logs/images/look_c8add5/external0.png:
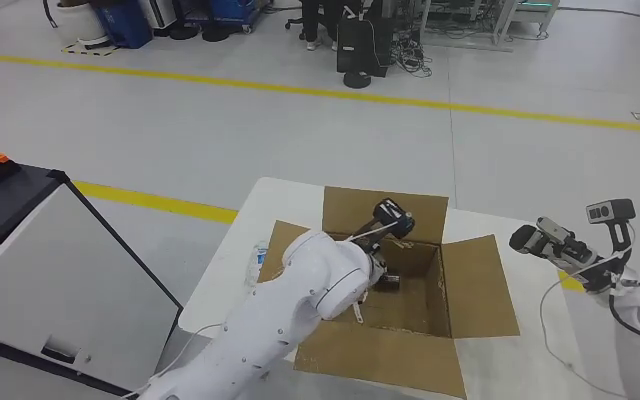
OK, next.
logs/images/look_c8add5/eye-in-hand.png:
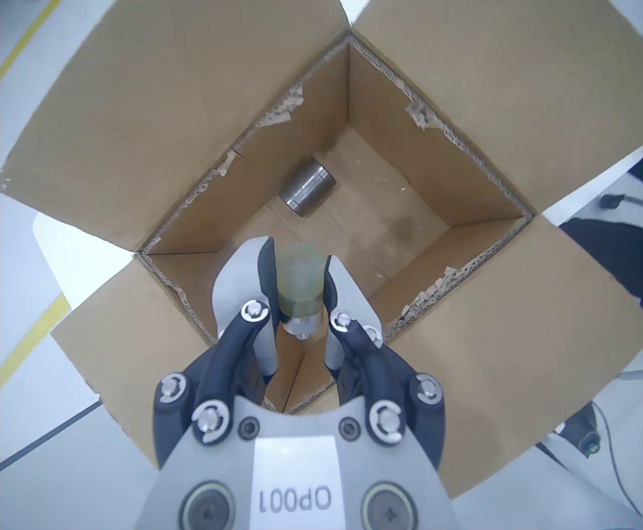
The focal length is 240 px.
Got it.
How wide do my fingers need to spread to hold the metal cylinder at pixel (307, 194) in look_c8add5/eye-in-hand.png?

Approximately 7 cm

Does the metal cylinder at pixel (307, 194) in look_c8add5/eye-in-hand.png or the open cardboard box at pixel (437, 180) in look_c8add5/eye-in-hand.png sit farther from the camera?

The metal cylinder

